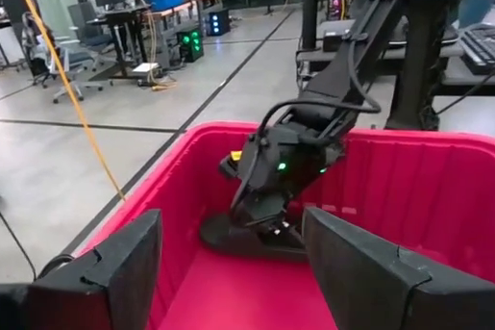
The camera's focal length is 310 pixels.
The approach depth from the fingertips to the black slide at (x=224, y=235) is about 37.4 centimeters.
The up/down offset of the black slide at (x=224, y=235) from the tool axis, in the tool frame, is 24.8 centimeters down.
